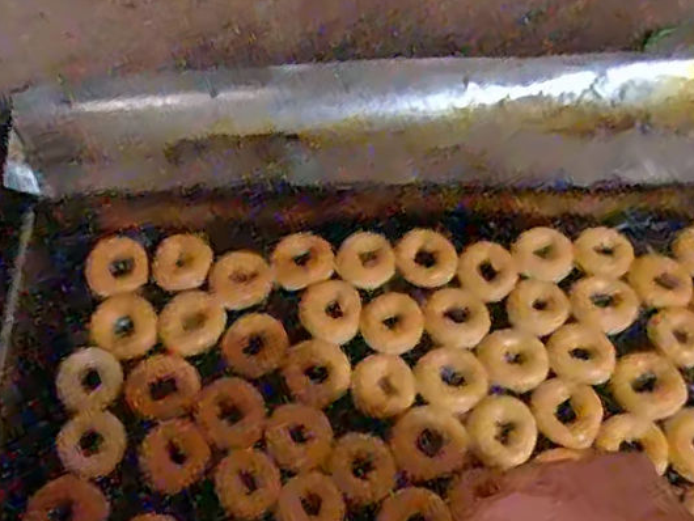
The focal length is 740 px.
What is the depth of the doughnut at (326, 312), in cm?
84.2
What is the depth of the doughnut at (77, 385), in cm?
79.7
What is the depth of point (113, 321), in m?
0.826
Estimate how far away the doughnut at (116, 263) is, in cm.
85.8
